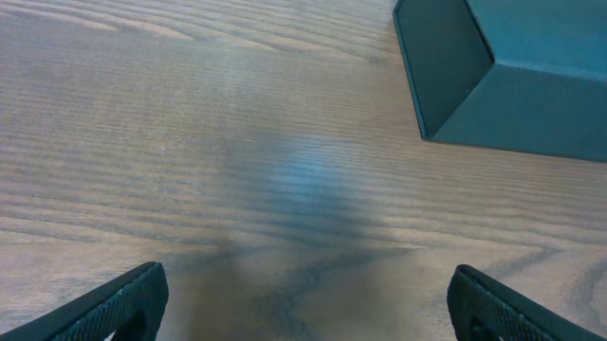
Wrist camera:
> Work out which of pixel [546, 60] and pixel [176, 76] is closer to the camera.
Pixel [546, 60] is the nearer one.
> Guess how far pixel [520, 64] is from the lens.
Roughly 18.6 centimetres from the viewpoint.
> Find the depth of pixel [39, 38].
The camera is 23.6 centimetres from pixel [39, 38].
